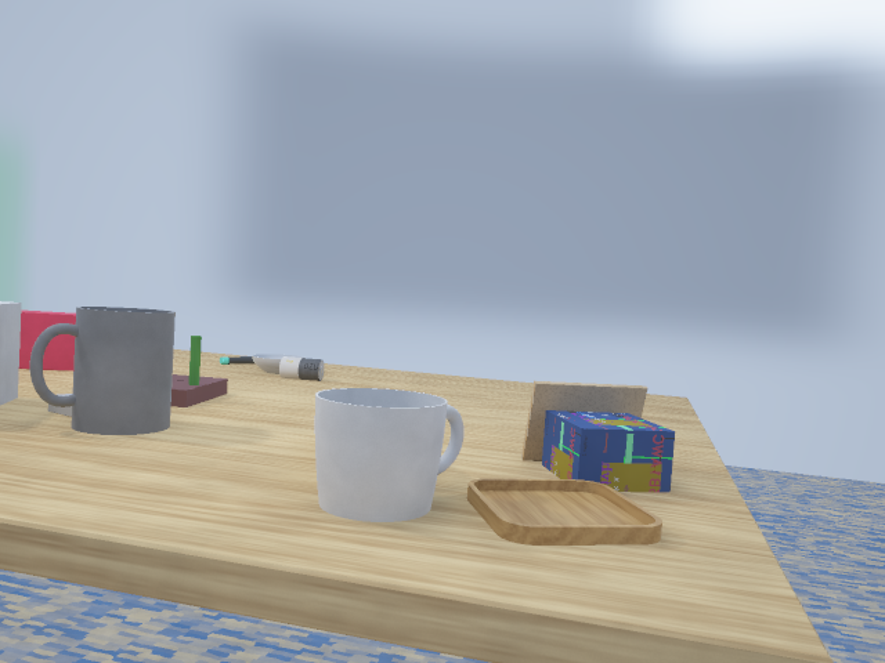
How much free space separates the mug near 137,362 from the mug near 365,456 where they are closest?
~10in
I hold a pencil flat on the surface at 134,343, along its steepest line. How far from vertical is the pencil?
~0 degrees
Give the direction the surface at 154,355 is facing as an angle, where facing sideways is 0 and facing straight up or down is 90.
~0 degrees
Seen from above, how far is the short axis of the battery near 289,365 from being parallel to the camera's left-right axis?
~82 degrees
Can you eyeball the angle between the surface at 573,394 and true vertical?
~16 degrees
